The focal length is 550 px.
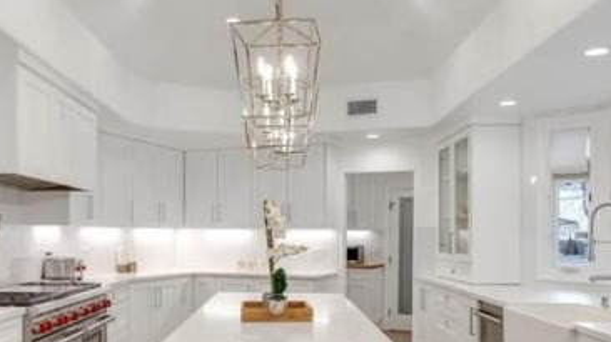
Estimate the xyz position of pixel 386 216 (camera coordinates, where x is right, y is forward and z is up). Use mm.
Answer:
(1115, 7663, -648)

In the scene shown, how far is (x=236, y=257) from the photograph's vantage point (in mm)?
6590

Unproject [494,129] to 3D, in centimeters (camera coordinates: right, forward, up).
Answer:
(163, 487, 34)

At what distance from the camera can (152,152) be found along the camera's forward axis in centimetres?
610

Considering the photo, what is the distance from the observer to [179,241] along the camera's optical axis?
21.7ft

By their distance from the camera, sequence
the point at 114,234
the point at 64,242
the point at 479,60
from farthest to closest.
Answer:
the point at 114,234 > the point at 64,242 > the point at 479,60

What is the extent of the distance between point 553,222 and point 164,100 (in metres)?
3.84

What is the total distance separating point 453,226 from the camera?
5.37 metres

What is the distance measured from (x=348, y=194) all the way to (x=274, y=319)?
176 inches

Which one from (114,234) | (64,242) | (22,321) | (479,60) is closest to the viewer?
(22,321)

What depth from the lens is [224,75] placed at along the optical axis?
5529 mm

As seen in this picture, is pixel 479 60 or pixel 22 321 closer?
pixel 22 321

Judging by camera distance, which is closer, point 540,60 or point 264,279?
point 540,60

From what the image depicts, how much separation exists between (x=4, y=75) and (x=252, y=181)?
3215 millimetres

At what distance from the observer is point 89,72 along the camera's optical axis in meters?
4.36

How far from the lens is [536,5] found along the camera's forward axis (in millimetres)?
3188

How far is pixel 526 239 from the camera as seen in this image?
15.5 ft

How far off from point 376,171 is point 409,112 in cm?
96

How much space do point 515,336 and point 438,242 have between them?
8.12 ft

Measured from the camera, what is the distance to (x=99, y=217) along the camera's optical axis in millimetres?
5139

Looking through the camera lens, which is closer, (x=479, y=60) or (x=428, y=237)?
(x=479, y=60)

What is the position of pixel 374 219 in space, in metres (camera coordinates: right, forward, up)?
(0.97, 7.79, -0.71)

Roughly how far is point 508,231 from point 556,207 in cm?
42
